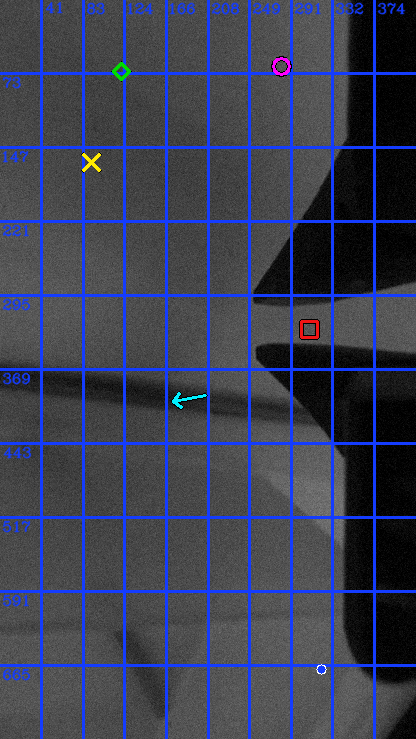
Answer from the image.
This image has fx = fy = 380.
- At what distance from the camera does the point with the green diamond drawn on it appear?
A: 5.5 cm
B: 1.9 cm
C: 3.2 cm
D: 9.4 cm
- D
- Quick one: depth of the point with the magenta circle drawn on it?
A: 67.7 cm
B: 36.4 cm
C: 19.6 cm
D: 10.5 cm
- D
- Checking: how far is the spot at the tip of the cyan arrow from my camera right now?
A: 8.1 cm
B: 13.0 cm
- B
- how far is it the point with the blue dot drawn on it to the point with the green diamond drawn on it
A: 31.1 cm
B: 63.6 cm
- A
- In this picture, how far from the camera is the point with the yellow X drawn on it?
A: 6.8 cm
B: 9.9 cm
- B
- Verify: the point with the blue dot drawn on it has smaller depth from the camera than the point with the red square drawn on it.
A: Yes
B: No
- B
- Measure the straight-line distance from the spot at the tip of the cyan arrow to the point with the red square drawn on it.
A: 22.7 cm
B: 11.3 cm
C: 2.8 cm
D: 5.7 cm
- D
